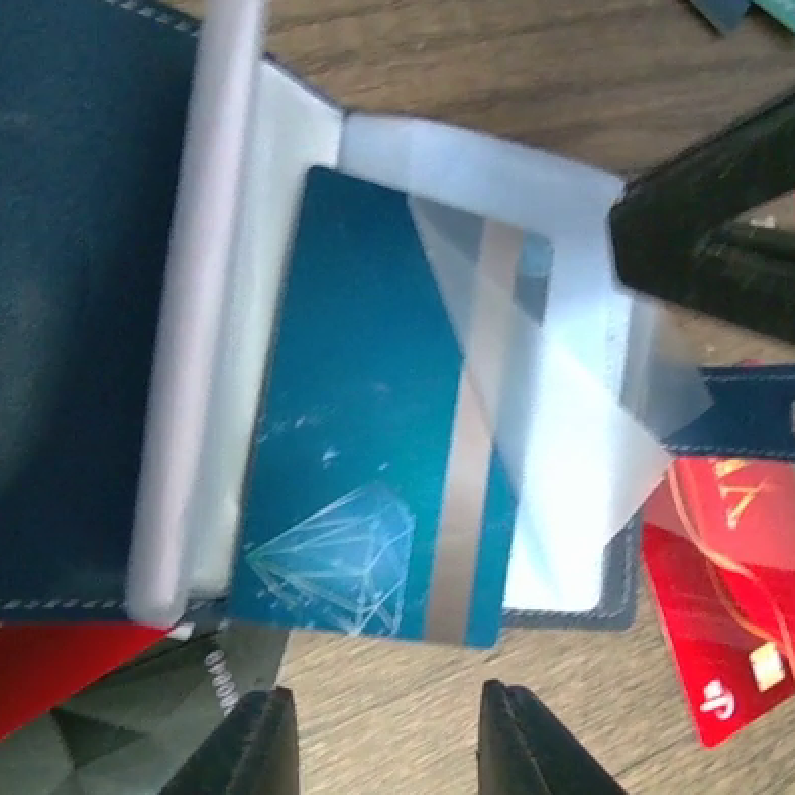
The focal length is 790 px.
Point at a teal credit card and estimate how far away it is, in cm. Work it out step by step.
Location: (380, 501)
Opposite edges: (361, 633), (420, 236)
Size in the image = √((420 - 361)² + (633 - 236)²) = 401 px
Actual size ≈ 7.6 cm
Distance = focal length · actual size / size in the image = 790 · 7.6 / 401 = 15.0 cm
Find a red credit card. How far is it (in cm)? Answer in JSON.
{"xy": [729, 549], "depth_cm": 19.8}
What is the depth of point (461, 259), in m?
0.16
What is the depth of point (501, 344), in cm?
15.9
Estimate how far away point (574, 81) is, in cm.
18.7
